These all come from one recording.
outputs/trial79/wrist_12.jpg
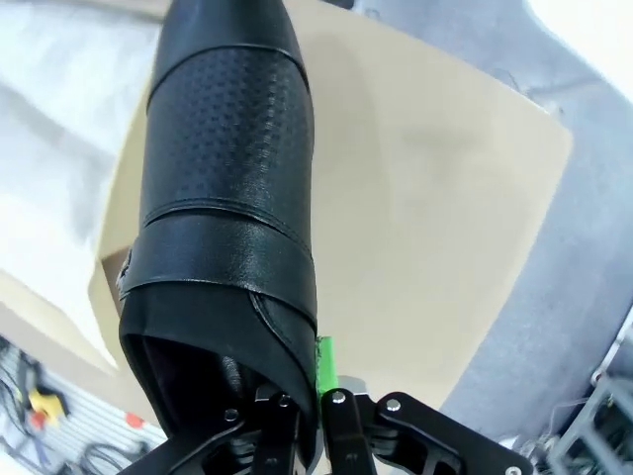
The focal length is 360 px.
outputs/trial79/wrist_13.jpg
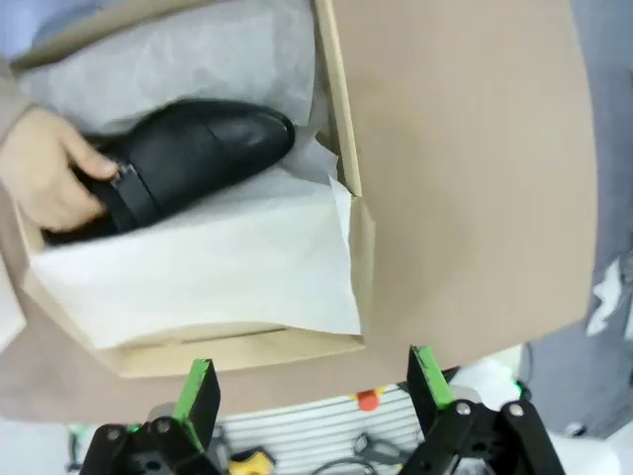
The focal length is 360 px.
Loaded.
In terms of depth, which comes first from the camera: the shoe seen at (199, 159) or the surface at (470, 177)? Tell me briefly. Going with the shoe seen at (199, 159).
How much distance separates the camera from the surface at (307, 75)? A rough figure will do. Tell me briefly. I'd estimate 12 in.
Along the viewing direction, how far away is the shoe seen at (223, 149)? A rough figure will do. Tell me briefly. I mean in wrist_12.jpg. I'd estimate 4 in.
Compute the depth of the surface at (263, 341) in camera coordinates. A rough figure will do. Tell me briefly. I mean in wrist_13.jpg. 18 in or so.
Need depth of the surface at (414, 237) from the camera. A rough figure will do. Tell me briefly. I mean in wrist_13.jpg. I'd say 17 in.
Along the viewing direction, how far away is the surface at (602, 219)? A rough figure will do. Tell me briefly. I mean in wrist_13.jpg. Estimated at 56 in.
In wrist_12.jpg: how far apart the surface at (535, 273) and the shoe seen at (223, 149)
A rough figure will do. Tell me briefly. Roughly 59 in in a straight line.
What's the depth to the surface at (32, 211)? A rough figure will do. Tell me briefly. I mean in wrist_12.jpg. About 10 in.
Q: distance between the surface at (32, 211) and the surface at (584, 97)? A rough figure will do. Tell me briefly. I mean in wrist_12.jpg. I get 66 in.
